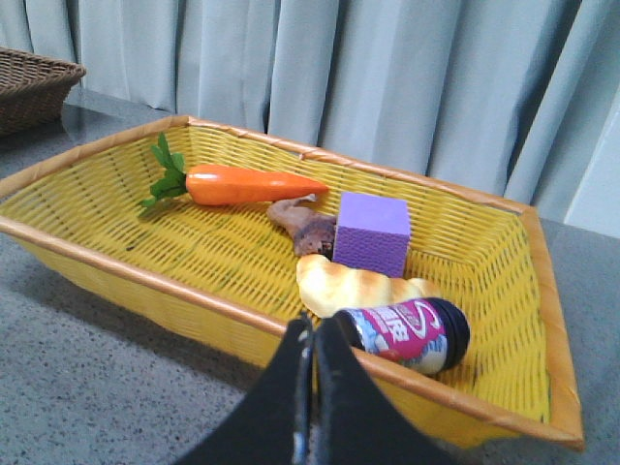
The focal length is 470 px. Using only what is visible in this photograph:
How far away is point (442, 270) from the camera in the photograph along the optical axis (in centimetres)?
44.6

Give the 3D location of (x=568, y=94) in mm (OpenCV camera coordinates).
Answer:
(297, -149, 559)

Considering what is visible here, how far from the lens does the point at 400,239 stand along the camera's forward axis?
377mm

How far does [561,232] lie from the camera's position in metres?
0.60

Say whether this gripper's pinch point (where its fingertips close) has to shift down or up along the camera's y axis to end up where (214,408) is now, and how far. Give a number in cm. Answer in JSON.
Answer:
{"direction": "down", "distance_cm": 7.9}

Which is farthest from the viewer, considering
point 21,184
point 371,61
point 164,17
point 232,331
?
point 164,17

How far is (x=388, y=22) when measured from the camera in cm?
59.0

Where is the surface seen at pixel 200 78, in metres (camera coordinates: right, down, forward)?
(-0.166, -0.210, 0.697)

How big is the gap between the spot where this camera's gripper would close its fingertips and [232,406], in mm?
194

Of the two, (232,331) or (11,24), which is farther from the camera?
(11,24)

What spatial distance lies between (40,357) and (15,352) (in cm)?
1.6

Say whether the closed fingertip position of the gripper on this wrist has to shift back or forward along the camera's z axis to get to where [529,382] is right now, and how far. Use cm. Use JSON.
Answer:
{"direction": "forward", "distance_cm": 14.2}

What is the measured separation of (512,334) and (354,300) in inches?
4.16

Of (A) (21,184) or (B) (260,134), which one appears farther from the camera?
(B) (260,134)

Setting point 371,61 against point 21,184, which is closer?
point 21,184

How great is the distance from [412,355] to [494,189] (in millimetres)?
414

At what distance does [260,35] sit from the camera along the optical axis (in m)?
0.64

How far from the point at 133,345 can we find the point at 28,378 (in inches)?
2.37

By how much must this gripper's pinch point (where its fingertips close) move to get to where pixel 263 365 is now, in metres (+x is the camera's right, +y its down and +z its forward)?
(-0.032, 0.059, 0.185)

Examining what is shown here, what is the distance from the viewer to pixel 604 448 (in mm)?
304

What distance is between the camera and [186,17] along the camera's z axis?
69.9cm

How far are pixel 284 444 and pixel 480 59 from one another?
24.10 inches

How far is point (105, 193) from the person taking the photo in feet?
1.39

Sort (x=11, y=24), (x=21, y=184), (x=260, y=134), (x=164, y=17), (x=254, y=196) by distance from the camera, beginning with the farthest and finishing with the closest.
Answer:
1. (x=11, y=24)
2. (x=164, y=17)
3. (x=260, y=134)
4. (x=254, y=196)
5. (x=21, y=184)

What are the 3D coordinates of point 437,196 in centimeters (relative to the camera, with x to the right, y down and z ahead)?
(12.2, -2.6, 46.7)

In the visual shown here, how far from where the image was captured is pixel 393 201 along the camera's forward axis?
422mm

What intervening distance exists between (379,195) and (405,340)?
0.735 feet
